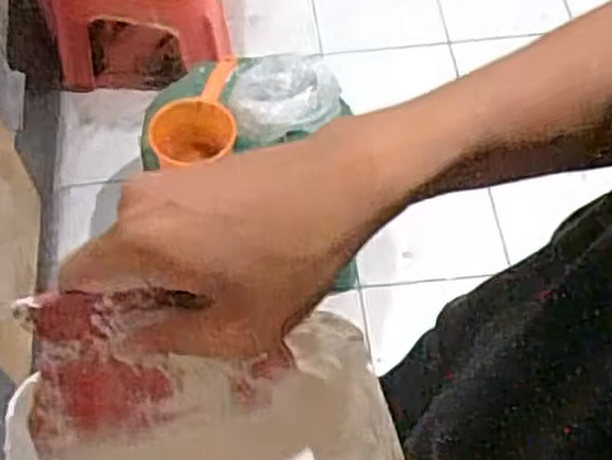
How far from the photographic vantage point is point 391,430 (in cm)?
35.9

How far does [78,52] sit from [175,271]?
52.23 inches

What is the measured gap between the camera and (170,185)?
0.950ft

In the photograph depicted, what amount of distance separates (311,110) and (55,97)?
22.52 inches

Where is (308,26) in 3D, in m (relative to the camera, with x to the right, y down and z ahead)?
(0.001, -0.453, 1.737)

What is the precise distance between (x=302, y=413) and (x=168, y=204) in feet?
0.574

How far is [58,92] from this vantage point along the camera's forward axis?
153.7 centimetres

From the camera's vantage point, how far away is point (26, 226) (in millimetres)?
1237

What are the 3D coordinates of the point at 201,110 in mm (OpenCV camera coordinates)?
(-168, -189, 1228)

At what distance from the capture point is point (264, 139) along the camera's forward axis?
1260 mm

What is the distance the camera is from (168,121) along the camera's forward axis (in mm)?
1205

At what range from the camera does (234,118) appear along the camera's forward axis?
123.9 centimetres

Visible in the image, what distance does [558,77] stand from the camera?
1.144 ft

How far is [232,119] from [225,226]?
98.0cm

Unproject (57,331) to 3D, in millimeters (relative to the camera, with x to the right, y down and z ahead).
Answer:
(-101, 41, 310)

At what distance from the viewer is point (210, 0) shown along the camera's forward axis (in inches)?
60.28
